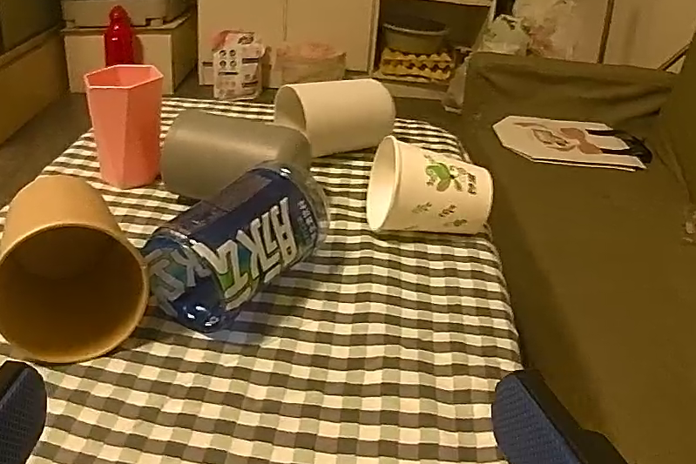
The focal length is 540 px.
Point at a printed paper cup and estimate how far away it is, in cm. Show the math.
Location: (429, 188)
Edges: (423, 232), (436, 152)
Size in the image = sqrt((436 - 423)**2 + (232 - 152)**2) = 81 px
True size ~ 5.9 cm
Depth = focal length * true size / size in the image = 540 * 5.9 / 81 = 39.3 cm
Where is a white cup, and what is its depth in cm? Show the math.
Location: (338, 117)
Edges: (331, 81), (337, 153)
Size in the image = sqrt((337 - 331)**2 + (153 - 81)**2) = 72 px
True size ~ 6.9 cm
Depth = focal length * true size / size in the image = 540 * 6.9 / 72 = 51.8 cm
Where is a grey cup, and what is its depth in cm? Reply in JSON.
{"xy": [225, 153], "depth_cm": 39.4}
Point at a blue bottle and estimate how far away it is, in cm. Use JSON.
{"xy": [239, 247], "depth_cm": 29.0}
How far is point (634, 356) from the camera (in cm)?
54.1
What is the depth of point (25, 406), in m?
0.09
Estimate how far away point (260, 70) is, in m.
2.06
